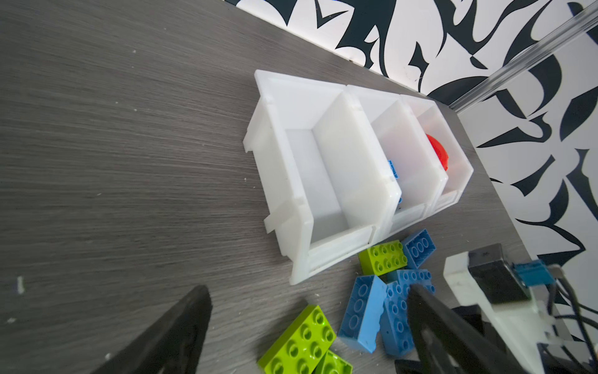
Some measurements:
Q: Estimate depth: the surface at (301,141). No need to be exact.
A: That's 29 cm.
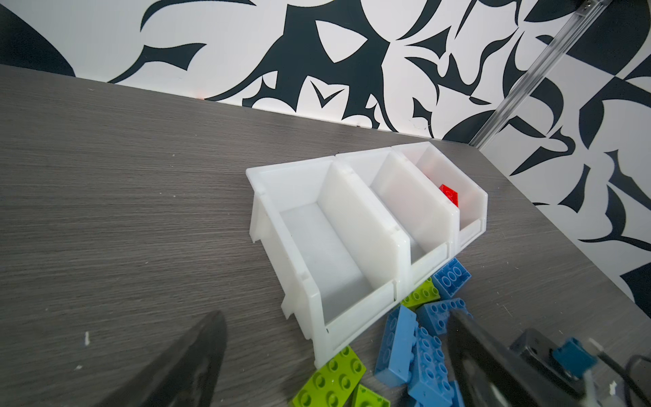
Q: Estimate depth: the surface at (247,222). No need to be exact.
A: That's 29 cm.
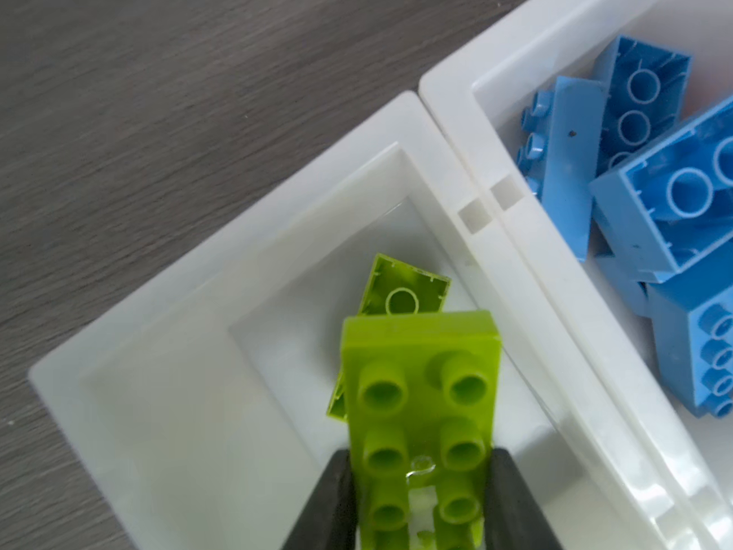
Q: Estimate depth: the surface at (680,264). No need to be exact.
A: That's 9 cm.
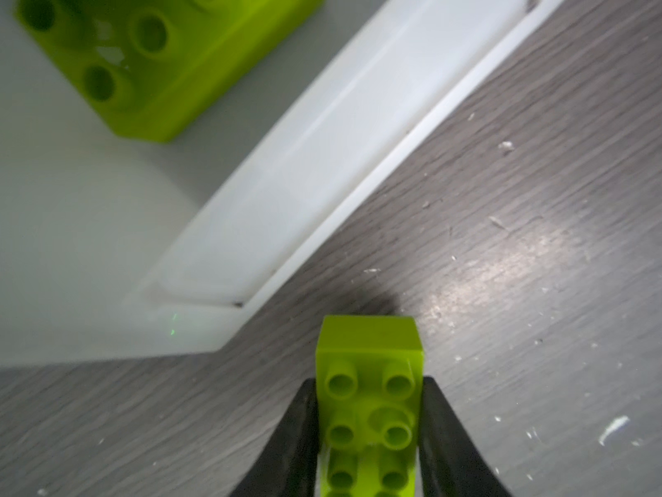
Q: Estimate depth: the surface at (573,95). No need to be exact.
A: That's 8 cm.
